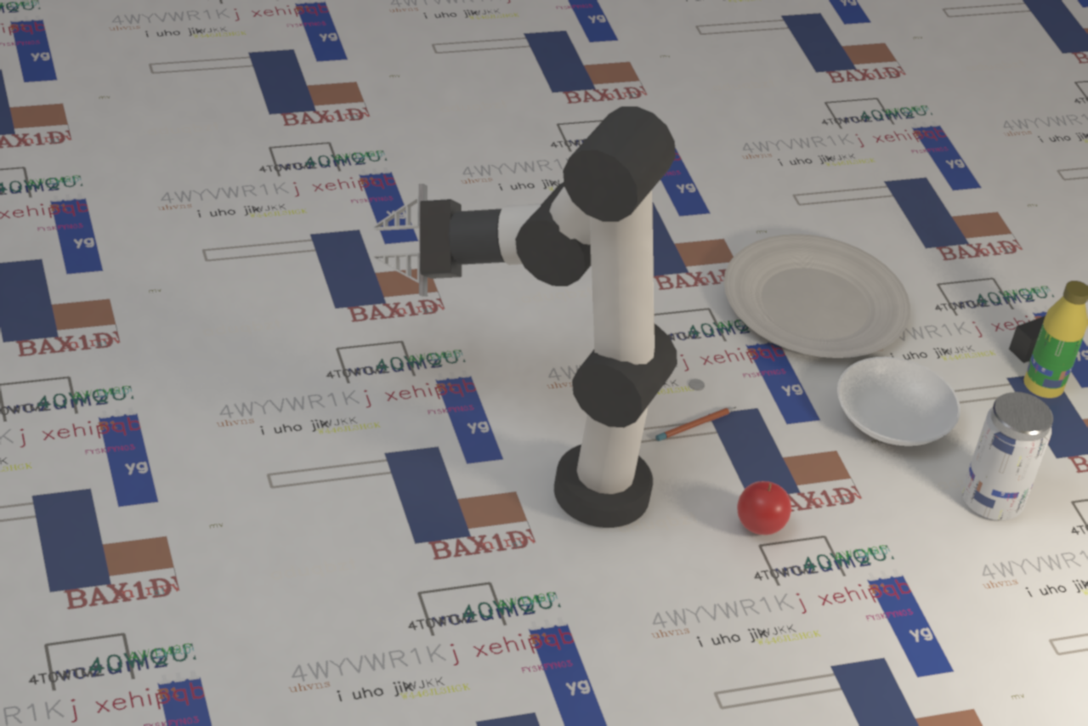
Give the depth of the jar seen at [1007, 456] relative to the camera.
A) 16.6 meters
B) 9.0 meters
C) 2.6 meters
D) 4.9 meters
C
Need depth of the bowl seen at [898, 400] from the camera.
A) 0.7 meters
B) 2.8 meters
C) 1.4 meters
D) 5.6 meters
B
Please estimate how far the spot at [787, 249] lies from the jar seen at [1007, 456].
A) 0.5 meters
B) 0.1 meters
C) 1.0 meters
D) 0.3 meters
A
Is the pen seen at [694, 423] less than 1 meter away from where the picture was taken?
A) No
B) Yes
A
Is the bottle seen at [1058, 343] less than 4 meters out from the lens?
A) Yes
B) No
A
does the camera sit more than 2.3 meters from the spot at [893, 323]
A) Yes
B) No
A
From this vantage point, how far off is the spot at [585, 660]?
A) 2.5 meters
B) 0.9 meters
C) 1.5 meters
A
How far back from the lens is the spot at [992, 492]?
A) 1.2 meters
B) 2.7 meters
C) 0.8 meters
D) 1.8 meters
B
